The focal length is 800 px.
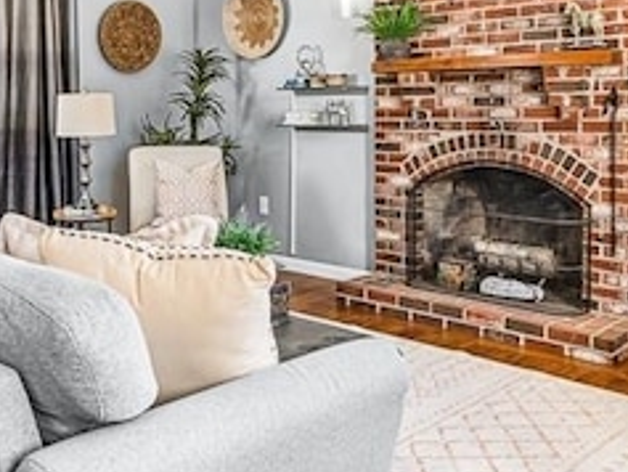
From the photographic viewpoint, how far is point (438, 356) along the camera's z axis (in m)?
3.83

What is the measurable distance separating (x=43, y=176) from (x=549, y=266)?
3136 mm

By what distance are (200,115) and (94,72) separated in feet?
2.72

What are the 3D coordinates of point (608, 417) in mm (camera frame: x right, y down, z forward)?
(1069, 638, 3176)

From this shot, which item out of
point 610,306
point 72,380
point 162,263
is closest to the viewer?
point 72,380

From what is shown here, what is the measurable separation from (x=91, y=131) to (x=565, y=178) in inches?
104

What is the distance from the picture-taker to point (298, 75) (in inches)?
213

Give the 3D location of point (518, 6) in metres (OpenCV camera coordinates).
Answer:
(1.11, -1.26, 4.31)

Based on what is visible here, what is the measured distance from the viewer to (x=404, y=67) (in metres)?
4.57

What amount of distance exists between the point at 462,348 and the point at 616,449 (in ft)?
3.70

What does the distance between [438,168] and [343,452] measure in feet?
10.8

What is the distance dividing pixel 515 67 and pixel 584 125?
0.48 meters

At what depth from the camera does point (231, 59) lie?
5.85 meters

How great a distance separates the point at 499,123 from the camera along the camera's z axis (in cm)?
447

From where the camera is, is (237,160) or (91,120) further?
(237,160)

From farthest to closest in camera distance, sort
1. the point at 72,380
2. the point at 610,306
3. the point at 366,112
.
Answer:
the point at 366,112
the point at 610,306
the point at 72,380

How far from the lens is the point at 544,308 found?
435 cm

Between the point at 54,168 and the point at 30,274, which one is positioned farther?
the point at 54,168

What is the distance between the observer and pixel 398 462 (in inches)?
109

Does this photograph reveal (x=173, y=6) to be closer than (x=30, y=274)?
No

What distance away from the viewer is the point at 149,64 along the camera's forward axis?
19.1ft

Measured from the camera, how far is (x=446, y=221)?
191 inches

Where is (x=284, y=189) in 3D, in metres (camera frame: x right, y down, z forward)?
(-0.22, -0.35, 5.67)
